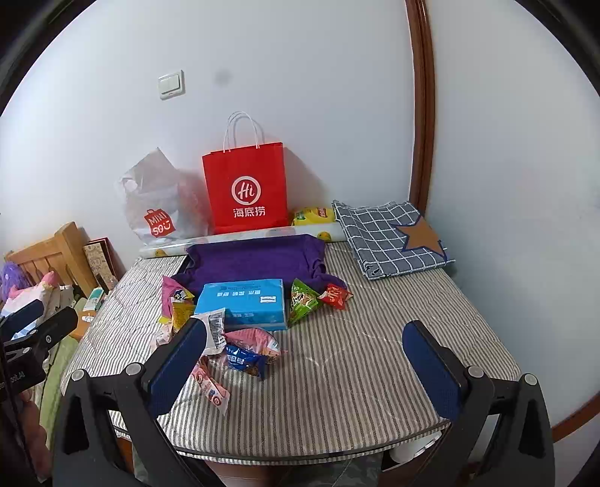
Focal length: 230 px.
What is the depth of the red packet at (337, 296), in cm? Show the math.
True size ~ 4.6 cm
Edge pixels: (325, 290), (346, 301)
Size in the image = sqrt((346 - 325)**2 + (301 - 290)**2) = 24 px
Distance = focal length * true size / size in the image = 230 * 4.6 / 24 = 44.1 cm
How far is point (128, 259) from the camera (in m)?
0.794
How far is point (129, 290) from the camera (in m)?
0.483
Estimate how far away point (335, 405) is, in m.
0.264
